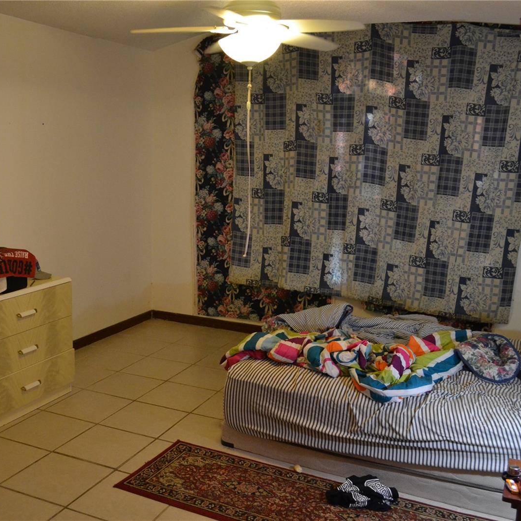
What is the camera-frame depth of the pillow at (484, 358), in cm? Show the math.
Opposite edges: (459, 357), (520, 357)
Physical size across the view ≈ 29.7 cm
Size in pixels = 520 - 459 = 61 px
Focal length ≈ 590 px
Distance from the camera = focal length * physical size / size in pixels = 590 * 29.7 / 61 = 287.3 cm
